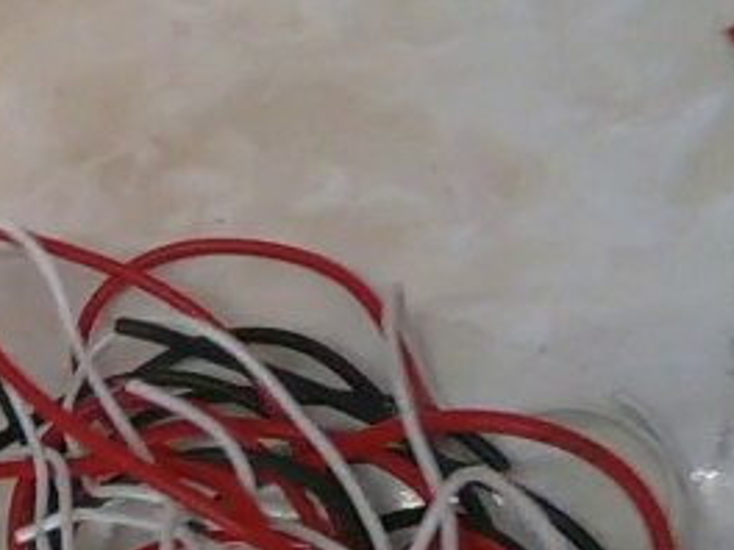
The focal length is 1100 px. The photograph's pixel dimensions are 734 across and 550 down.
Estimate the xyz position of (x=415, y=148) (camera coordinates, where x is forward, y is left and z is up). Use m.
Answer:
(0.219, -0.009, 0.025)

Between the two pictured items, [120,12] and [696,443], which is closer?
[696,443]

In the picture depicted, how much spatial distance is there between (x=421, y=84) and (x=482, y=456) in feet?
0.24

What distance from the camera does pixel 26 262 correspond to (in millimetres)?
229

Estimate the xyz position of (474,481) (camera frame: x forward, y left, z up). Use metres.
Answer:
(0.201, -0.018, -0.037)

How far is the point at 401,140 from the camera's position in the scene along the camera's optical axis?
0.22m

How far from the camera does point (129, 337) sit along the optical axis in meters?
0.22

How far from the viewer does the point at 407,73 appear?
0.22m

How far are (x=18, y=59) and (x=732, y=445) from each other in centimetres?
16.5

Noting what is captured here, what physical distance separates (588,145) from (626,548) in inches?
2.87

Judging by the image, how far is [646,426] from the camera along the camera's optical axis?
203 millimetres

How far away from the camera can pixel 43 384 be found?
8.79 inches

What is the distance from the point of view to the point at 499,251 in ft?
0.70

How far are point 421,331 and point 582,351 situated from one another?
0.03 metres

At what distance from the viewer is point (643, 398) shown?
0.20 m

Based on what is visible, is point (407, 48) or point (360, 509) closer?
point (360, 509)
